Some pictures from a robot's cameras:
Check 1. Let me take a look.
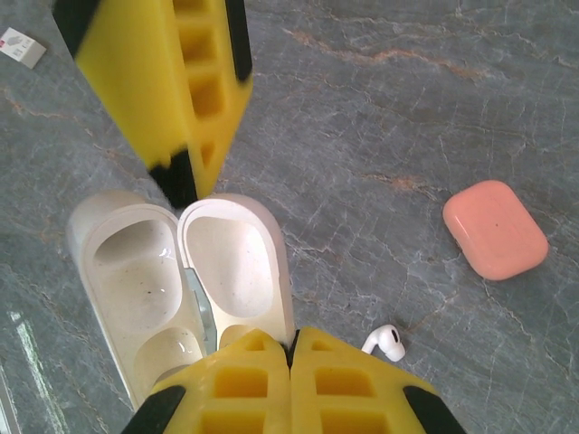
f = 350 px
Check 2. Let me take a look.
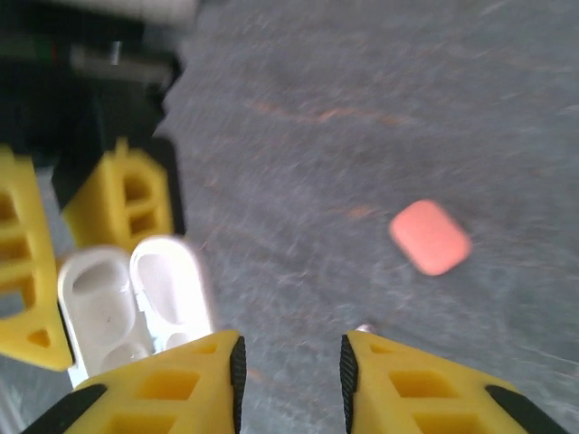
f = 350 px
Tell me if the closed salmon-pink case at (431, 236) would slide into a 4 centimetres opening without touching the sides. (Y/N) N
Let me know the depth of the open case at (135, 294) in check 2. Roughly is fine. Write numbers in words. Eleven centimetres
